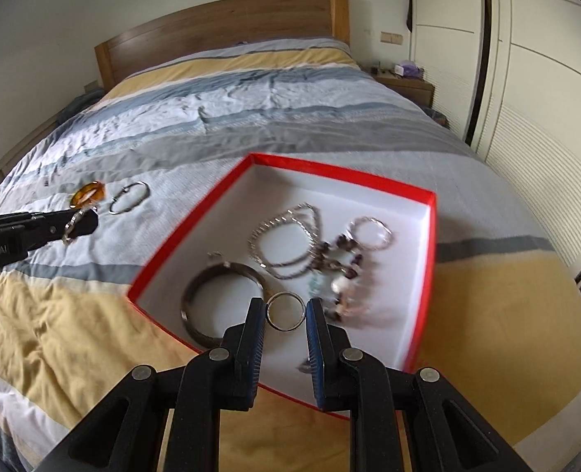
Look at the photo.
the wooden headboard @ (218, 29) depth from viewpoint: 1220 millimeters
